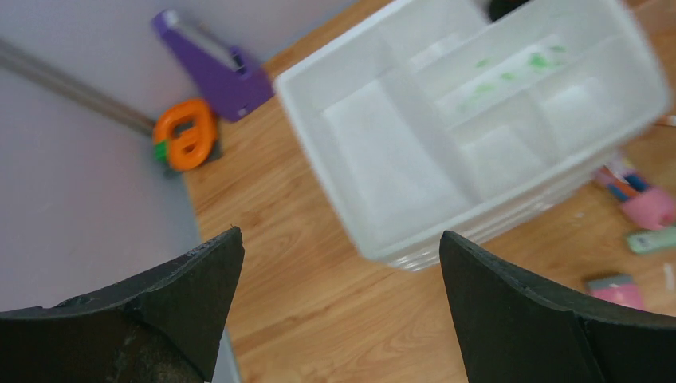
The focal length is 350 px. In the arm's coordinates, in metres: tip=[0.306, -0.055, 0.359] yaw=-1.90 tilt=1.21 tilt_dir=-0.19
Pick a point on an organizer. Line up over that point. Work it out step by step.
Organizer: pixel (493, 149)
Spot straight below the gripper: (431, 280)
Error right in the picture: about 0.078 m
Error up in the picture: about 0.091 m
Picture right, in the arm's axes = (cos(yaw), sin(yaw)) = (cos(-1.90), sin(-1.90)) = (-0.323, -0.946)
Picture up, in the arm's axes = (-sin(yaw), cos(yaw)) = (0.946, -0.323)
Move = error right * picture right + error up * picture up = 0.078 * (-0.323, -0.946) + 0.091 * (0.946, -0.323) = (0.061, -0.103) m
New position = tip + move = (0.306, -0.055) + (0.061, -0.103) = (0.367, -0.158) m
Length of the move = sqrt(0.061^2 + (-0.103)^2) = 0.120 m
Lined up before moving (within 0.02 m)? 0.120 >= 0.02, so no
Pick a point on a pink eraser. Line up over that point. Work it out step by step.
Pink eraser: pixel (613, 289)
Spot straight below the gripper: (431, 280)
Error right in the picture: about 0.198 m
Error up in the picture: about -0.013 m
Picture right, in the arm's axes = (cos(yaw), sin(yaw)) = (cos(-1.90), sin(-1.90)) = (-0.323, -0.946)
Picture up, in the arm's axes = (-sin(yaw), cos(yaw)) = (0.946, -0.323)
Move = error right * picture right + error up * picture up = 0.198 * (-0.323, -0.946) + (-0.013) * (0.946, -0.323) = (-0.076, -0.183) m
New position = tip + move = (0.306, -0.055) + (-0.076, -0.183) = (0.230, -0.238) m
Length of the move = sqrt((-0.076)^2 + (-0.183)^2) = 0.198 m
Lined up before moving (within 0.02 m)? 0.198 >= 0.02, so no
